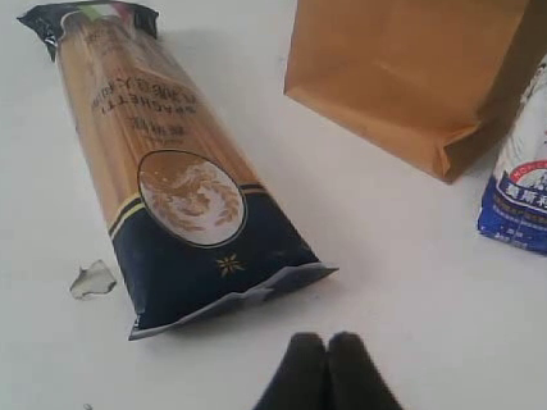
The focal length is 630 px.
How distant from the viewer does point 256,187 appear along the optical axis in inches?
12.88

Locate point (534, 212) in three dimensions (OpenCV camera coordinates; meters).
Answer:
(0.140, 0.004, 0.331)

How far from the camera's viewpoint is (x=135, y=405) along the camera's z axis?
0.265 metres

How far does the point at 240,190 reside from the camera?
319 mm

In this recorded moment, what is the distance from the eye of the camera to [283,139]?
1.370 feet

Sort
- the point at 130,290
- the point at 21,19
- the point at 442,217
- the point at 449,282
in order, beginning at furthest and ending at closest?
the point at 21,19 → the point at 442,217 → the point at 449,282 → the point at 130,290

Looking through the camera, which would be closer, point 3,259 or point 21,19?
point 3,259

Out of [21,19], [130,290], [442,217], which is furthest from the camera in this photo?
[21,19]

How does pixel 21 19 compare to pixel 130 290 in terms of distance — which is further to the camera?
pixel 21 19

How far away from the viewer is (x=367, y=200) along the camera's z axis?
14.93 inches

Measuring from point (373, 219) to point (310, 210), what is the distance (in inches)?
1.47

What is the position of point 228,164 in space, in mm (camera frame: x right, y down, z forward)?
(-24, -21, 336)

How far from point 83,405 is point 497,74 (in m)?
0.275

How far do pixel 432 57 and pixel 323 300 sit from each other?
157 millimetres

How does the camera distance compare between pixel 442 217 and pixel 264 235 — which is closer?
pixel 264 235

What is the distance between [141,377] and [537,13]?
289 mm

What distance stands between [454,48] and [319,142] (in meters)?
0.107

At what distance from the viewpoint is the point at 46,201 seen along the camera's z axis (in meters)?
0.349

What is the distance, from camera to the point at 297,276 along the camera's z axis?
298 millimetres

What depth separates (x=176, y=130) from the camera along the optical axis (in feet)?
1.144

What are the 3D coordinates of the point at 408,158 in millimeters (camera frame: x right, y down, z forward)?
(88, -31, 408)

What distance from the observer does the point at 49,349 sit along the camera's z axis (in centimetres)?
28.1

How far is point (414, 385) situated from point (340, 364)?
7.87 inches
